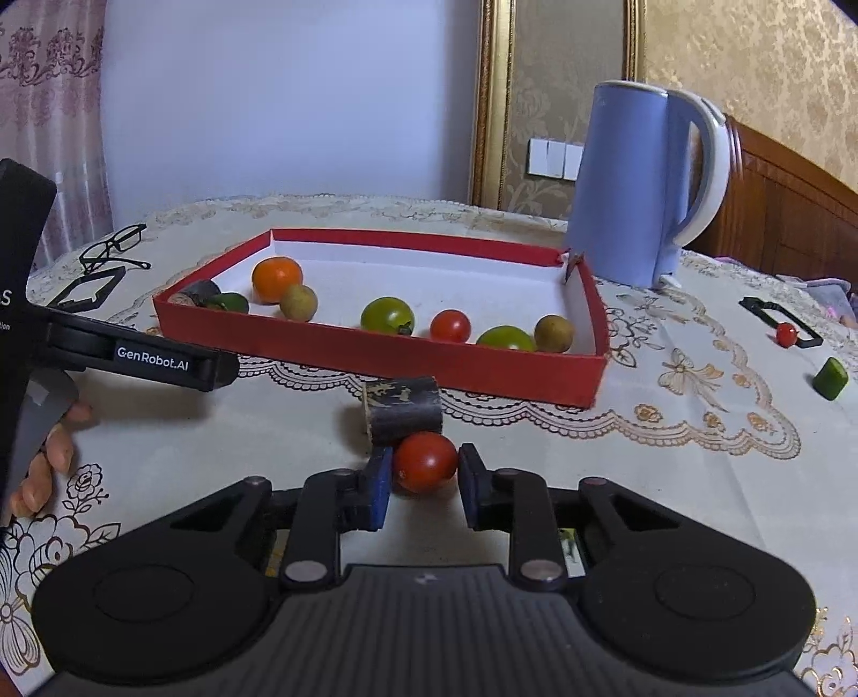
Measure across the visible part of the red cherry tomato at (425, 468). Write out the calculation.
Actual span ≈ 2.3 cm
Opposite edges: (425, 431), (425, 494)
Apparent span = 494 - 431 = 63 px
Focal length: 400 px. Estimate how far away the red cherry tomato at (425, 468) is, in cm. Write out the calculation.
Distance = focal length · actual span / apparent span = 400 · 2.3 / 63 = 14.6 cm
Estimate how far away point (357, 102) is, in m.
0.86
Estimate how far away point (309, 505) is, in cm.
7.9
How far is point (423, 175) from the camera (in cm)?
95.9
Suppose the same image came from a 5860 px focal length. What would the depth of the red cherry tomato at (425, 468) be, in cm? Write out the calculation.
Distance = focal length · actual span / apparent span = 5860 · 2.3 / 63 = 213.9 cm
